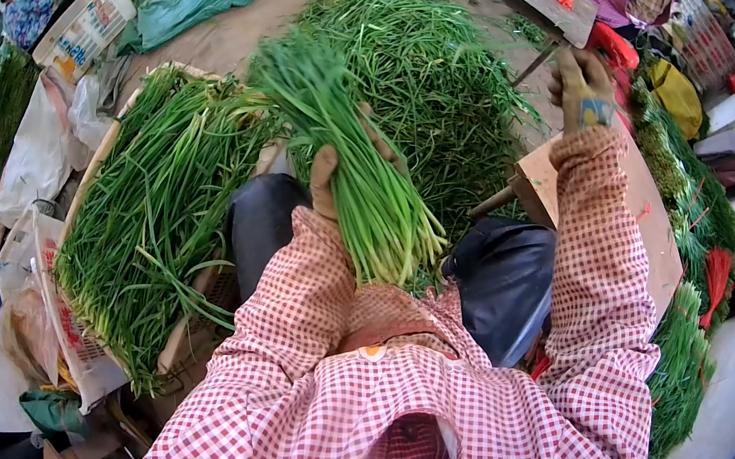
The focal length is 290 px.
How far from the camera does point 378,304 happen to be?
1.395ft

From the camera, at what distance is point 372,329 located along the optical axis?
0.36 meters

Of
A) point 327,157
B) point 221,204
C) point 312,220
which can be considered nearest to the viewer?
point 327,157

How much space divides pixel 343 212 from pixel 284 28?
1067 mm

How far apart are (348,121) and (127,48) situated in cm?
153.9

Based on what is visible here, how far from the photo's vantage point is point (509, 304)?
16.20 inches

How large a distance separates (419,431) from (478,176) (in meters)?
0.84

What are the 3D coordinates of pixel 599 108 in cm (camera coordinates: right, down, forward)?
(23.6, -12.0, 20.2)

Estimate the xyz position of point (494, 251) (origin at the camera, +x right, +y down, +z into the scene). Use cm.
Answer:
(22.3, 3.9, 47.7)

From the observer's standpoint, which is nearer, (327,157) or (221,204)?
(327,157)

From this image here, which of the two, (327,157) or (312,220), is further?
(312,220)

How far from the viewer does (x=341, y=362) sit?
261 millimetres

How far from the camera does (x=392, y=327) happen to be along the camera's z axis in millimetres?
360

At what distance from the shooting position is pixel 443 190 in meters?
0.83

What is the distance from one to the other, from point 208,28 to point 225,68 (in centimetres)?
32.3

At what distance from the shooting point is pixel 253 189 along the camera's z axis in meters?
0.40

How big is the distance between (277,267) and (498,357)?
351mm

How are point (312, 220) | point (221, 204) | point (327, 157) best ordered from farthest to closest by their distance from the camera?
point (221, 204)
point (312, 220)
point (327, 157)

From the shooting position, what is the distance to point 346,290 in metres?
0.36

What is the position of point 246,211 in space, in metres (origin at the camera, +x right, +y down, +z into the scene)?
(-0.171, -0.025, 0.387)

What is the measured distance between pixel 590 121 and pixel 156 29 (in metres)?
1.72

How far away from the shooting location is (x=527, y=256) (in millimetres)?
434
